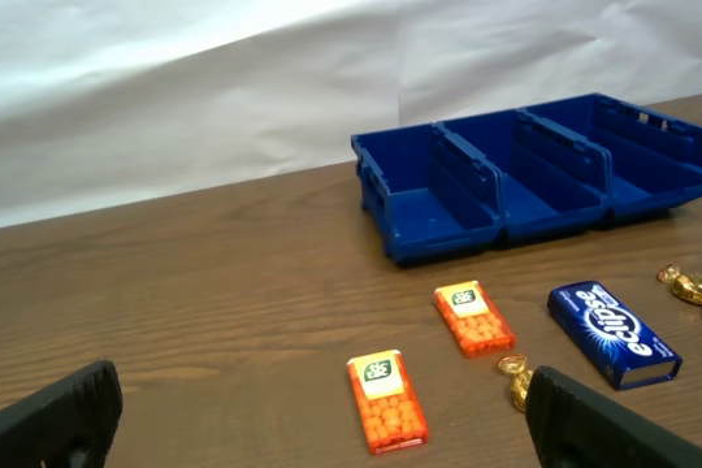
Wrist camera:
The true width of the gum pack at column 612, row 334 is 4.2cm.
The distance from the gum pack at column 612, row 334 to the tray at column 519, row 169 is 26.2cm.
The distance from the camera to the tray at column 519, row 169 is 48.2cm.
